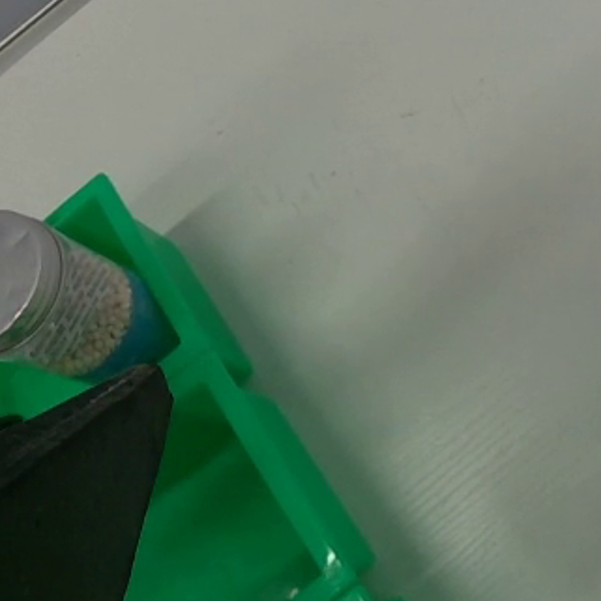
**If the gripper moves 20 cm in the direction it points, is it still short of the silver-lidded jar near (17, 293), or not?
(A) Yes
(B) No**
(B) No

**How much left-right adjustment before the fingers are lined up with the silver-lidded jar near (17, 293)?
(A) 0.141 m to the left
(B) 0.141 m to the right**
(A) 0.141 m to the left

